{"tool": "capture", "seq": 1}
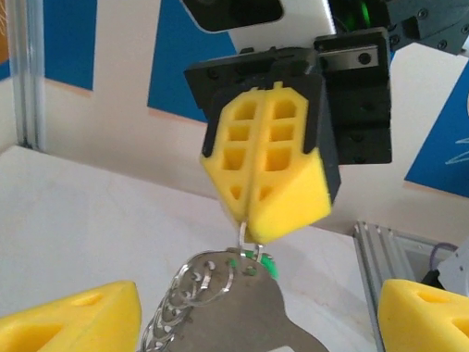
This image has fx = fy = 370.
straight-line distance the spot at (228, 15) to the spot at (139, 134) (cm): 63.7
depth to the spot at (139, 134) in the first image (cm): 76.0
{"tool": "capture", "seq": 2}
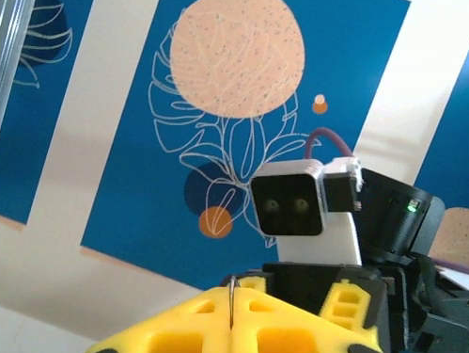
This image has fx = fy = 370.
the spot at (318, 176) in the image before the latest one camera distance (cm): 13.6
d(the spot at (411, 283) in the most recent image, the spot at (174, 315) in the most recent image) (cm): 26.7
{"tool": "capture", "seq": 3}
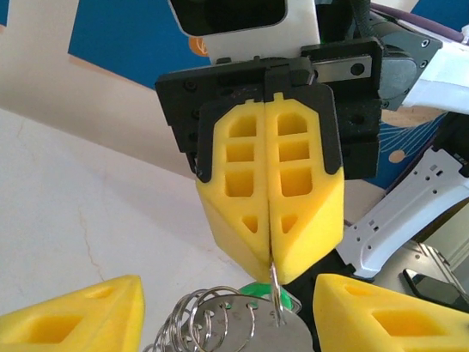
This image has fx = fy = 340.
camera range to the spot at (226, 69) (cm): 14.5
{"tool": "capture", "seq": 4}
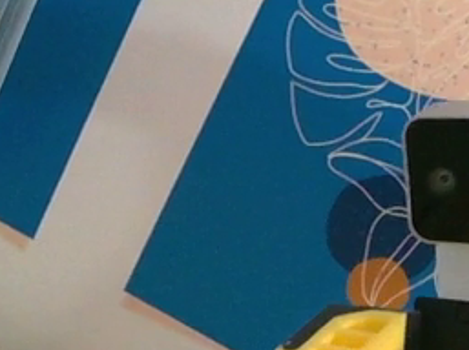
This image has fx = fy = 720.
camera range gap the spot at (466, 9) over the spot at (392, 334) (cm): 44.7
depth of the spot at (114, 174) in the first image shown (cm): 72.9
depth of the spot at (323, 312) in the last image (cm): 21.4
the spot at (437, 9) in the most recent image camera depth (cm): 64.9
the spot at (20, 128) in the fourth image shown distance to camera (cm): 77.3
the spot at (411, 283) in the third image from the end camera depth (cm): 29.0
